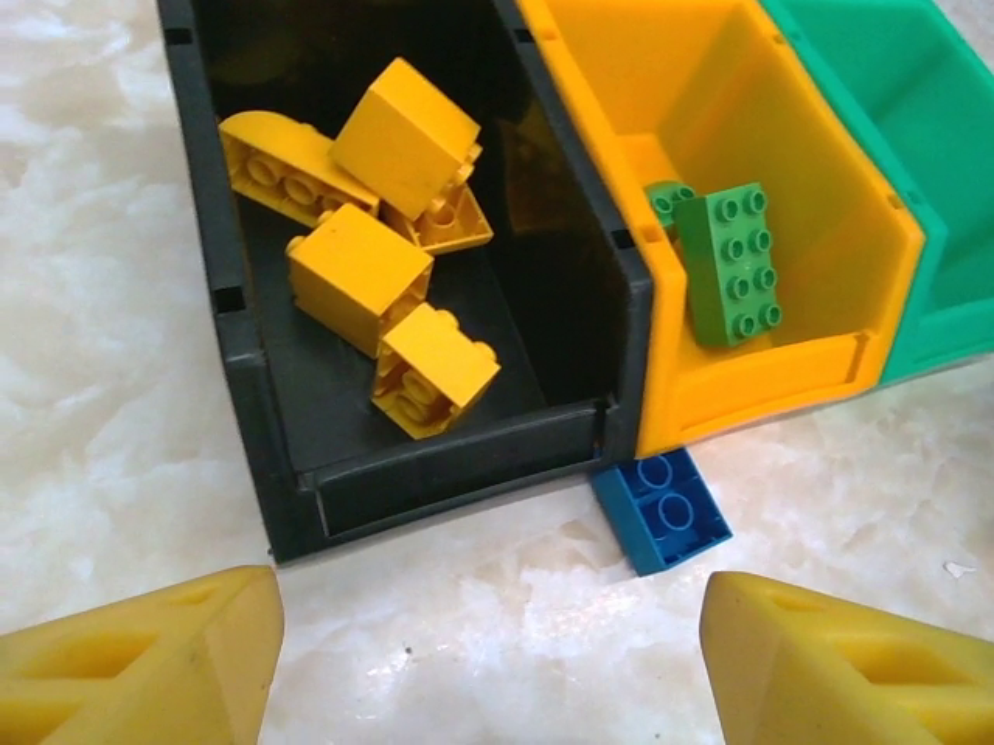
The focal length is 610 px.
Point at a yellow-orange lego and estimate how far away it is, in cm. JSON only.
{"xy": [281, 162], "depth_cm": 22.2}
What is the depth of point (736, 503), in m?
0.248
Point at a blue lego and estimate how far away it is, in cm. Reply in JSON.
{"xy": [657, 503], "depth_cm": 21.5}
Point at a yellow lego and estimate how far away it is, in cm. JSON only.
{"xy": [432, 373], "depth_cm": 18.2}
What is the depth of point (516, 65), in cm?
21.2
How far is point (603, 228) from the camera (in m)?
0.184
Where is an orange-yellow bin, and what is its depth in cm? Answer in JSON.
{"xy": [691, 92], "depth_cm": 29.5}
